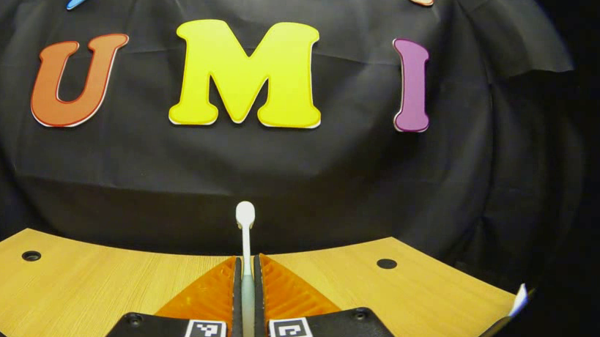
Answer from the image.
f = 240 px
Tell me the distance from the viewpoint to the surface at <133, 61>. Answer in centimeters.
It's about 36.6 cm away.
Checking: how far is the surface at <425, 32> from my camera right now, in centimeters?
Approximately 53.9 cm.
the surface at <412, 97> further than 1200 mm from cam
No.
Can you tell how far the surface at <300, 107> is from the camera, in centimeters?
I'd say 49.1 cm.
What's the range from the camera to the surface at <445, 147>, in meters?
I'd estimate 0.622 m.
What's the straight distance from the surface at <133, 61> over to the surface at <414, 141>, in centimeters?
Around 73.0 cm.
